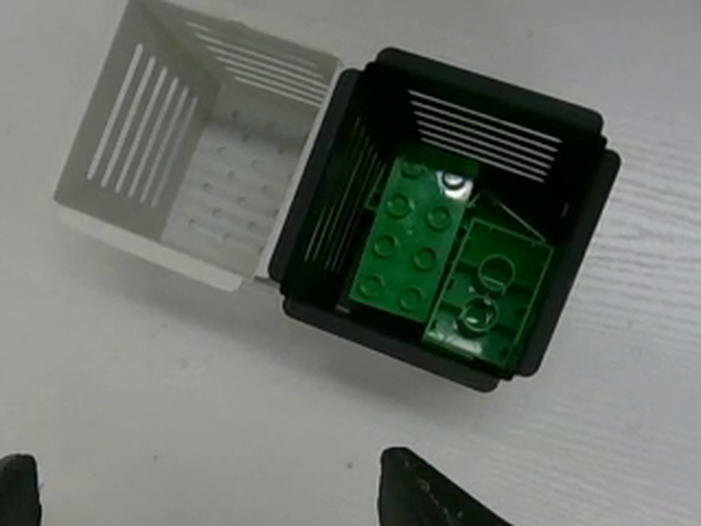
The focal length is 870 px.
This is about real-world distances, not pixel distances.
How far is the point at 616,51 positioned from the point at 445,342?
0.454 ft

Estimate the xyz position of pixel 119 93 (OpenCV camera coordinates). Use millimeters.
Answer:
(-81, -59, 301)

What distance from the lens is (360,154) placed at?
1.013 ft

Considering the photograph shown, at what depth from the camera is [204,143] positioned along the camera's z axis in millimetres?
384

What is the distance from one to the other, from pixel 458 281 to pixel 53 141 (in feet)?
0.659

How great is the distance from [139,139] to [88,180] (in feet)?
0.109

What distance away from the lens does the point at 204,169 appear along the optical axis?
383mm

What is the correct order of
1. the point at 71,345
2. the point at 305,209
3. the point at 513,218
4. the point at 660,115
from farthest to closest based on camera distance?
1. the point at 71,345
2. the point at 660,115
3. the point at 513,218
4. the point at 305,209

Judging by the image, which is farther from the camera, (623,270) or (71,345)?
(71,345)

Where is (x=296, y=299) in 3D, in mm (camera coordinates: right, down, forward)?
(-17, 11, 270)

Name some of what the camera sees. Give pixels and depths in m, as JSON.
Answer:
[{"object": "white bin", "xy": [108, 154], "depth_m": 0.307}, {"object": "black bin", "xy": [583, 178], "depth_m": 0.273}]

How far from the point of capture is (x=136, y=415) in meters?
0.379

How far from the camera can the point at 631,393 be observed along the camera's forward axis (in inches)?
13.85

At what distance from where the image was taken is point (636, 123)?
0.362 m

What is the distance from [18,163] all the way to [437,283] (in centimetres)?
20.8

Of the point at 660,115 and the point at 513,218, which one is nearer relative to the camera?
the point at 513,218

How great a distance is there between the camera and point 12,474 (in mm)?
124

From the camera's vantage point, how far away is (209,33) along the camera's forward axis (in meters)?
0.300
